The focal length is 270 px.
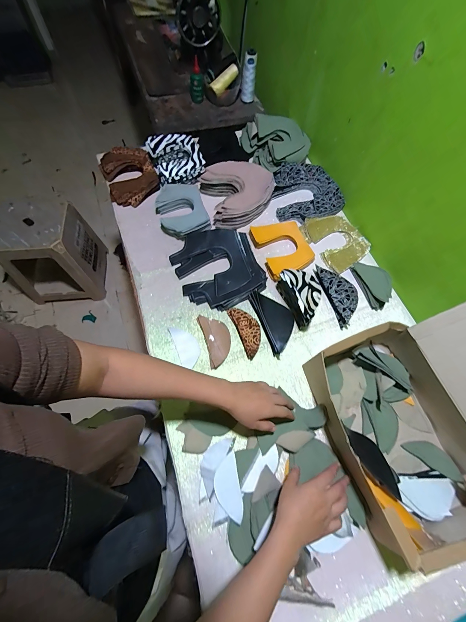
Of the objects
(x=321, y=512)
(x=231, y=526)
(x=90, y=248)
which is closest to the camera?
(x=321, y=512)

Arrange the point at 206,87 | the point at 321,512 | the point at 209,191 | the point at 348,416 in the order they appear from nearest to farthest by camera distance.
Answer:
the point at 321,512
the point at 348,416
the point at 209,191
the point at 206,87

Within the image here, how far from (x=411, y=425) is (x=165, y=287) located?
594mm

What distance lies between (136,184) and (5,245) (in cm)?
72.0

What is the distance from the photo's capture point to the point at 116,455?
0.28 metres

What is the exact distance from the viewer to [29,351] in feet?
0.82

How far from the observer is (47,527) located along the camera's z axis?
0.597 feet

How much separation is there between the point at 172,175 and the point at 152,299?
34.2 centimetres

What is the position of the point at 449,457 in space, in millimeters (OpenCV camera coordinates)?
(403, 274, 494)

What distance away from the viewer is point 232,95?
87.5 centimetres

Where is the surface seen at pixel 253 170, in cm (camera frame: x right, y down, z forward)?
(5.6, -38.1, 72.2)

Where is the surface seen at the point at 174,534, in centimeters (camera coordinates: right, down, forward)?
(-10.4, 39.6, 47.0)

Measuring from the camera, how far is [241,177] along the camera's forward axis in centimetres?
71.5

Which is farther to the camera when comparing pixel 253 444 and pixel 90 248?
pixel 90 248

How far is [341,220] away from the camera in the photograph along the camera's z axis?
28.09 inches

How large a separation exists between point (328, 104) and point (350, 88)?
0.10m

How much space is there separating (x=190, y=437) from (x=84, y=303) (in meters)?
1.10

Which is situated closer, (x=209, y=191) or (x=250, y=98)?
(x=209, y=191)

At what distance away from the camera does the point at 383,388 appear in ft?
1.73

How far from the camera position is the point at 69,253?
112.9 centimetres

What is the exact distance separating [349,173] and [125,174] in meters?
0.61

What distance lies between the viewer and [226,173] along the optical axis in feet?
2.39

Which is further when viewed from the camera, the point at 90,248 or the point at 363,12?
the point at 90,248
